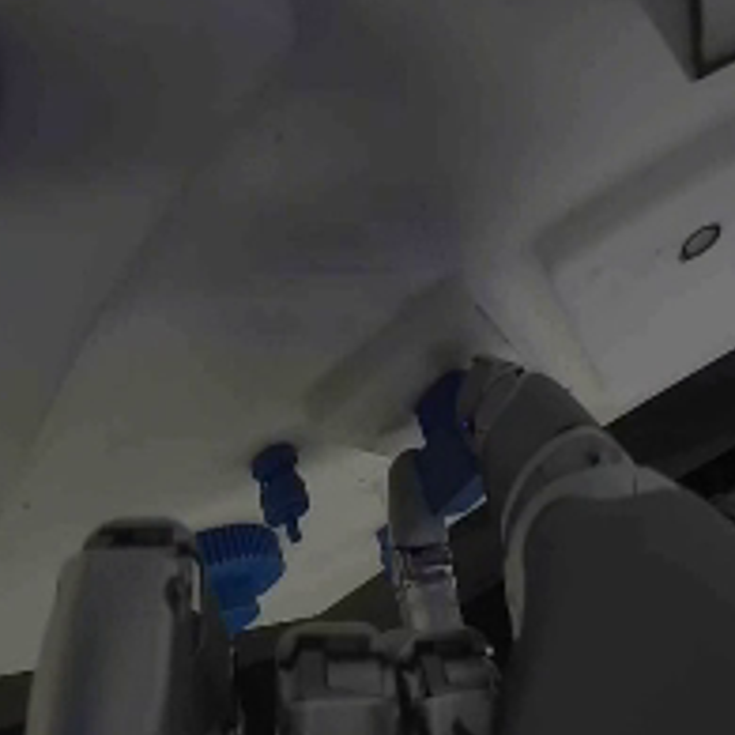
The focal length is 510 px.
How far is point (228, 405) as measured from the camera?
0.413 feet

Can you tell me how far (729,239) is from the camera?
0.125 meters

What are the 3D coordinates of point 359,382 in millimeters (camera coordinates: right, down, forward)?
(-2, 3, 130)

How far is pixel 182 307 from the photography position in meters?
0.097

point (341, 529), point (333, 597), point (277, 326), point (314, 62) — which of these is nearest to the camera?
point (314, 62)

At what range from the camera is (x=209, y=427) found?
0.129 meters

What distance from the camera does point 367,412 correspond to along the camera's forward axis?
0.461ft

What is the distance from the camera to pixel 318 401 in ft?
0.453

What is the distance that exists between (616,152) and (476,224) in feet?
0.103

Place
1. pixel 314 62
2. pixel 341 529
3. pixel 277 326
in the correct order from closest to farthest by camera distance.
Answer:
1. pixel 314 62
2. pixel 277 326
3. pixel 341 529

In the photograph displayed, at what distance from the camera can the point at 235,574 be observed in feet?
0.580

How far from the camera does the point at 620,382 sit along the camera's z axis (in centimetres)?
19.3

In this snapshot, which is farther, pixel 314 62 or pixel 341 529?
pixel 341 529

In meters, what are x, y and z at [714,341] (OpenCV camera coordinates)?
(0.146, -0.018, 0.189)

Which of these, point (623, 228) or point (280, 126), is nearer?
point (280, 126)

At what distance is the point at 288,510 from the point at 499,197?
0.088 metres

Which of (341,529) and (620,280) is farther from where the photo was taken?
(341,529)

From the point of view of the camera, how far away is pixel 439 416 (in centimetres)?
14.3

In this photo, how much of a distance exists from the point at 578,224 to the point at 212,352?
83 mm

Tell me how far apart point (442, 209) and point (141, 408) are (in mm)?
71

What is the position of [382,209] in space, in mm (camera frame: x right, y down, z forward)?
(2, -24, 97)

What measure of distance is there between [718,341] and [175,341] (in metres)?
0.208
